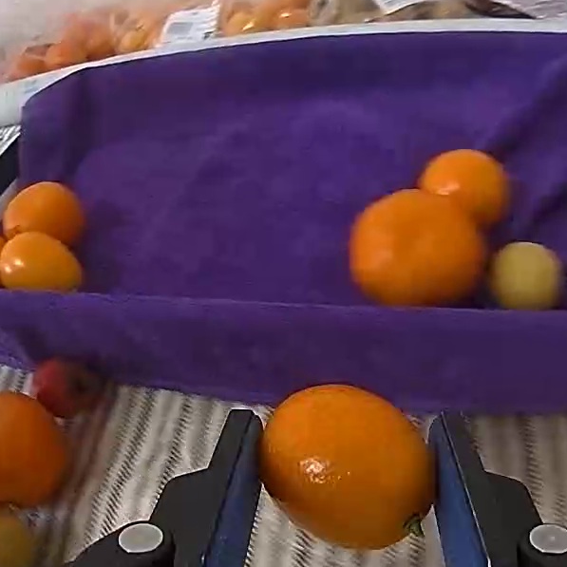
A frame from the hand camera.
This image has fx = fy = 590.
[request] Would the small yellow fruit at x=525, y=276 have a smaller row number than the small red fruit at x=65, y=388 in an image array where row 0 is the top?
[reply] Yes
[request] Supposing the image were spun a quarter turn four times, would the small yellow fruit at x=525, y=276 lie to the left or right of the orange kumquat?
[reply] Right
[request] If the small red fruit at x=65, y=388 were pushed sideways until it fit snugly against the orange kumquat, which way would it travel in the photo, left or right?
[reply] Right
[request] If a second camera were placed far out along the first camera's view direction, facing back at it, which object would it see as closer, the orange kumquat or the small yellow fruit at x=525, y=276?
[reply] The small yellow fruit
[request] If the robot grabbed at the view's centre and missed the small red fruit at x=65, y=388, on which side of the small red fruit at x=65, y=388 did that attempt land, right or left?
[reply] Right
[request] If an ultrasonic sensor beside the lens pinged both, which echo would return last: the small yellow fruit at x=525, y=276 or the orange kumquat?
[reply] The small yellow fruit
